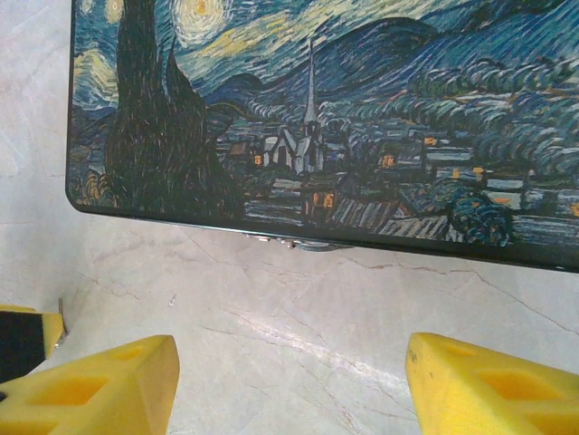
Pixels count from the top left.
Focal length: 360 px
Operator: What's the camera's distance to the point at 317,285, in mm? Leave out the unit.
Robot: 216
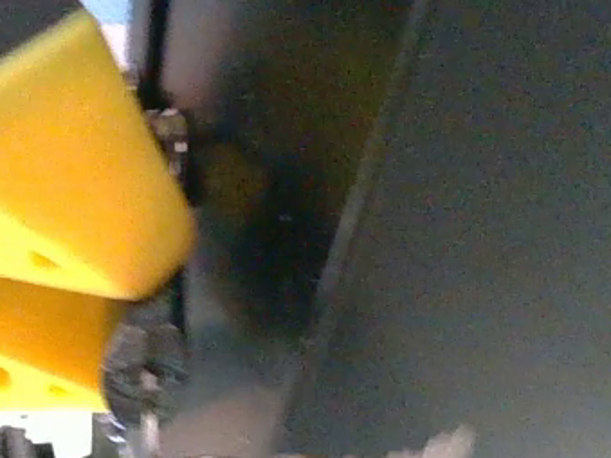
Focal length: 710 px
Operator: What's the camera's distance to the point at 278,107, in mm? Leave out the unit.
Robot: 97
